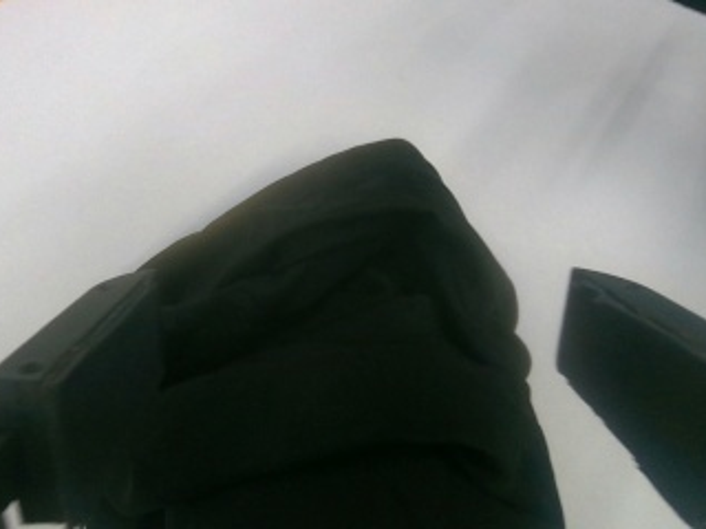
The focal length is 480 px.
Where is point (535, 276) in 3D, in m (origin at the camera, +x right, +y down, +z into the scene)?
(0.091, 0.006, 0.250)

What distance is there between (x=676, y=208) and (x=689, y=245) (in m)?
0.025

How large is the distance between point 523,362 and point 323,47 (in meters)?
0.223

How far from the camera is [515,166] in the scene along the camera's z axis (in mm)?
282

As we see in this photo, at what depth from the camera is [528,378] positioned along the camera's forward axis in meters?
0.223

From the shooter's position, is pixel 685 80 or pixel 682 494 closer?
pixel 682 494

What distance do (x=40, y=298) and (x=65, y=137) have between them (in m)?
0.095

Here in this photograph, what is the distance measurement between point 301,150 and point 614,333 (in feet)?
0.688

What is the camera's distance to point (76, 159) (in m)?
0.239

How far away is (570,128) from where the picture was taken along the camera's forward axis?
30.3 cm

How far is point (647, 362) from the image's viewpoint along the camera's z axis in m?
0.075

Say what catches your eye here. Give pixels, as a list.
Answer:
- black cloth (340, 355)

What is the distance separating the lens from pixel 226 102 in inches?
10.71

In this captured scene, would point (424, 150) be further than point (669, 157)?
No

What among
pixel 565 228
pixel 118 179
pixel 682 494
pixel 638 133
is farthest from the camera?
pixel 638 133

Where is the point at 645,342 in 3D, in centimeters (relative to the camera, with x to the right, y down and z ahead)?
(4.4, 1.2, 7.5)

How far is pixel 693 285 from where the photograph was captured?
0.263 meters

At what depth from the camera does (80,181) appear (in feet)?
0.766
